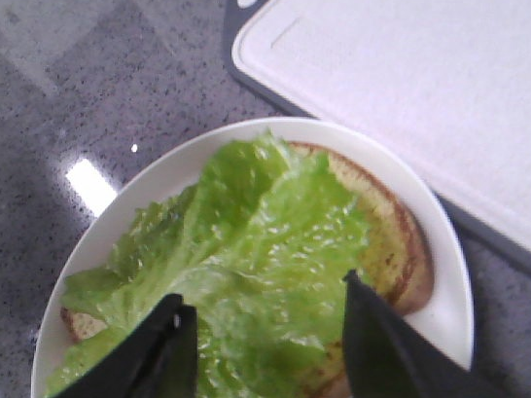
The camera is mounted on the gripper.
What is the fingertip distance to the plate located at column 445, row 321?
7.6 cm.
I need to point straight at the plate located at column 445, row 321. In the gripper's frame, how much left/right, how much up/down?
Right 6.0 cm / down 2.6 cm.
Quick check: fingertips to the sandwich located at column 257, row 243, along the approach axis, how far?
6.5 cm.
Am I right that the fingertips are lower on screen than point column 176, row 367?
No.
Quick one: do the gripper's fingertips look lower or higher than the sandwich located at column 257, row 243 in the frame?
Lower.
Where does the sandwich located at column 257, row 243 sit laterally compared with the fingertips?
Left 0.4 cm.
